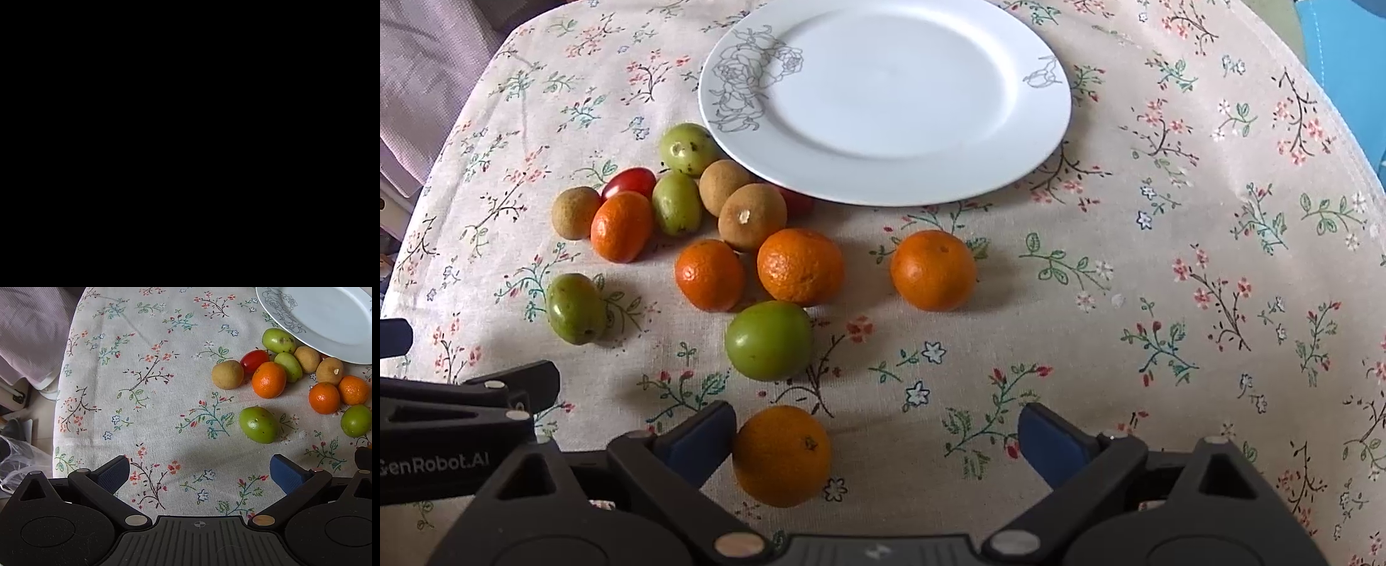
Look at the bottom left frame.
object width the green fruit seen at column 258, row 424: 3.2 cm.
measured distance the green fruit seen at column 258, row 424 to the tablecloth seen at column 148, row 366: 13.2 cm.
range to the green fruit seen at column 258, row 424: 16.6 cm.
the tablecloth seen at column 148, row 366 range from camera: 22.8 cm.
